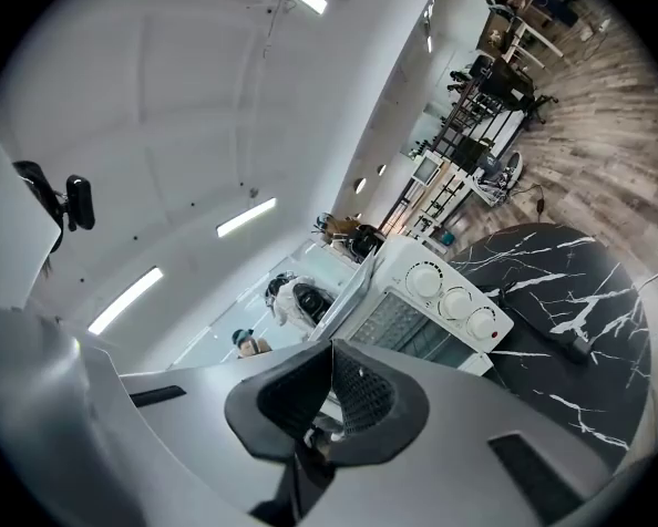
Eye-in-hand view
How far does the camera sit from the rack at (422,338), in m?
Estimated at 0.41 metres.
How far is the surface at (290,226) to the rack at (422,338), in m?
~4.57 metres
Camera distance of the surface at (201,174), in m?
I'd say 2.15 metres.
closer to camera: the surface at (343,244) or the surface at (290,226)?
The surface at (343,244) is the nearer one.
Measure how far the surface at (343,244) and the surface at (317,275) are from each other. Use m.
It's about 2.36 metres.
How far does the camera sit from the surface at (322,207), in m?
About 4.08 metres from the camera.
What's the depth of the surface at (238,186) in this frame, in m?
The surface at (238,186) sits about 3.00 metres away.
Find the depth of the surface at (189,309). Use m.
Depth: 2.60 metres.
